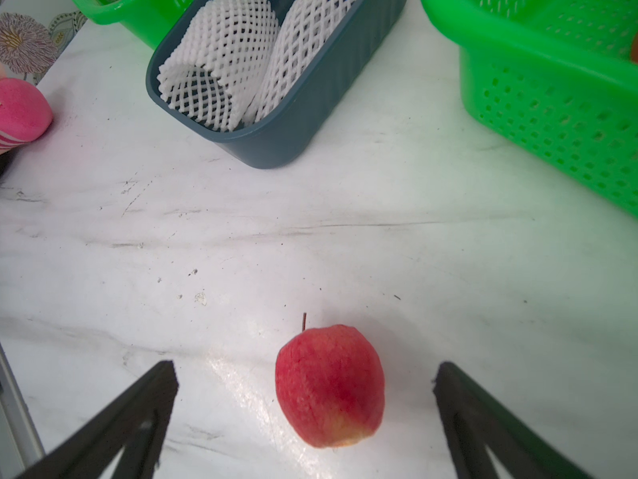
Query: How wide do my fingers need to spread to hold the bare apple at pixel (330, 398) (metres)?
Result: about 0.056 m
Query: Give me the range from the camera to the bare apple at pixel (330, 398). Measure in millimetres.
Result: about 125 mm
